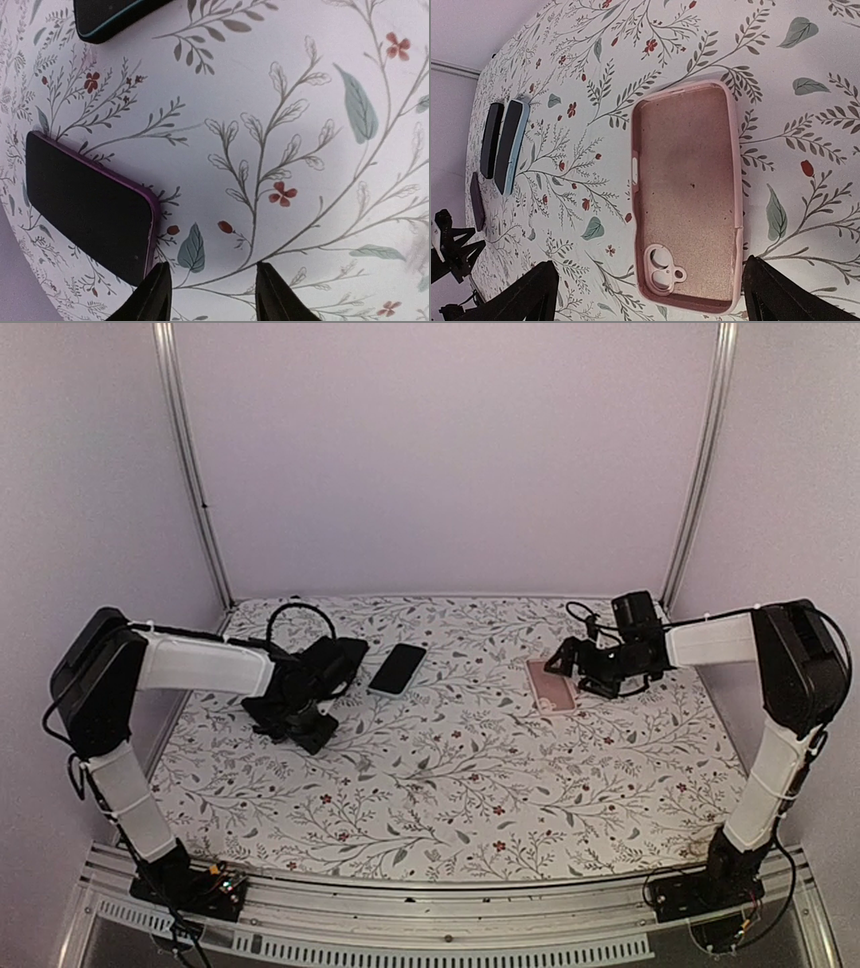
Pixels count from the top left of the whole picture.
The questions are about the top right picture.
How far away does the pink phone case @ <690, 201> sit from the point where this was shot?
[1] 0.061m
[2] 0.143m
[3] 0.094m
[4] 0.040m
[2]

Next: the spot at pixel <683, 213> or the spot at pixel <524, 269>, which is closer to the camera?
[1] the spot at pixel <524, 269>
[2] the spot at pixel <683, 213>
[2]

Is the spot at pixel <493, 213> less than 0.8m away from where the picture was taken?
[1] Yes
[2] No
[1]

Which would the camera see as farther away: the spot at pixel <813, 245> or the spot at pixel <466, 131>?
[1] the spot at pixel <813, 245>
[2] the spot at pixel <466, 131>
[2]

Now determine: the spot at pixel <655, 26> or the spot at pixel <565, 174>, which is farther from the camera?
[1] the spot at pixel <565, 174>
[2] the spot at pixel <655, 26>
[1]

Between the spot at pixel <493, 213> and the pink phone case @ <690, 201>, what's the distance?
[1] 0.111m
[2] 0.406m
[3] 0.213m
[2]

